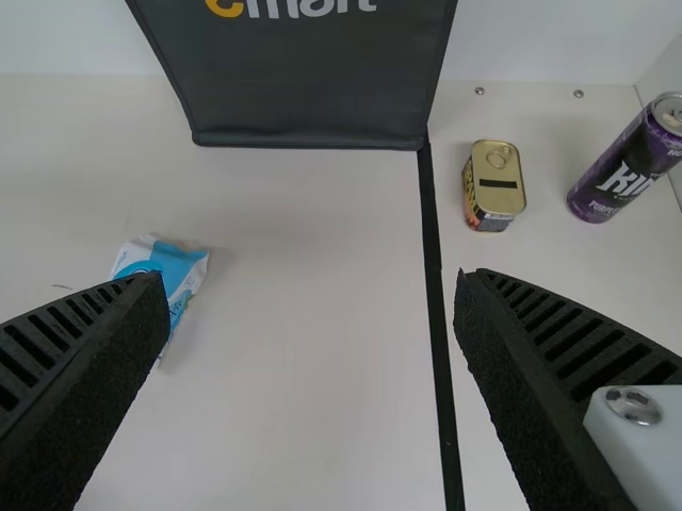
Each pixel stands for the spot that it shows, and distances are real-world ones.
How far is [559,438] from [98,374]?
0.266ft

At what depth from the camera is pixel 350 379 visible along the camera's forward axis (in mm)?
422

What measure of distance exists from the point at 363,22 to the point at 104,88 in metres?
0.41

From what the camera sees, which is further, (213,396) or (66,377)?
(213,396)

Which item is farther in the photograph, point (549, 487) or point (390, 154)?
point (390, 154)

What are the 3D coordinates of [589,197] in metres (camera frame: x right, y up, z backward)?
(0.282, 0.066, -0.473)

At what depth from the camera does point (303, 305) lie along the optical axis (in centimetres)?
45.4

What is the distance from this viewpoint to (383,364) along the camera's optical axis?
16.90 inches

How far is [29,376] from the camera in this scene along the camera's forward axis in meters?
0.07

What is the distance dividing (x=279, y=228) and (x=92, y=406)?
0.42m

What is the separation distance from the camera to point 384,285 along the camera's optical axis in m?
0.47

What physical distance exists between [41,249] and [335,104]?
37.9 centimetres

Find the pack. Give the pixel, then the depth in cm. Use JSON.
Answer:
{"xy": [172, 272], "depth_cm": 41.6}

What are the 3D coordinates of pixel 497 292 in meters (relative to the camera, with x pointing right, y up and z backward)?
(0.037, -0.009, -0.100)

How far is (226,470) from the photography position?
0.39 m

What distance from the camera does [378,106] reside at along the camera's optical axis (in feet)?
1.59

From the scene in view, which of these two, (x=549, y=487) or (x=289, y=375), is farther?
(x=289, y=375)

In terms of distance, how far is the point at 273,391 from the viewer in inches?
16.38
